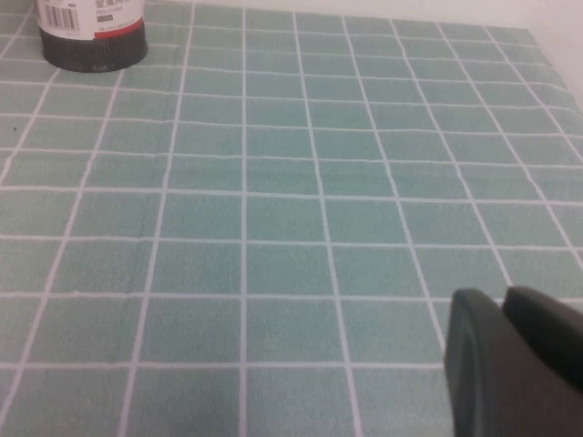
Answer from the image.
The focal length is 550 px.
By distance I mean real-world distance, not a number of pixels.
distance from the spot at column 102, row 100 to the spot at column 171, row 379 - 221 mm
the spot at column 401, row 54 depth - 450 mm
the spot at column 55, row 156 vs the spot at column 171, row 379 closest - The spot at column 171, row 379
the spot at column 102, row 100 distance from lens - 365 mm
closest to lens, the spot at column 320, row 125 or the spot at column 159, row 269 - The spot at column 159, row 269
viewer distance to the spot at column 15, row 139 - 327 mm
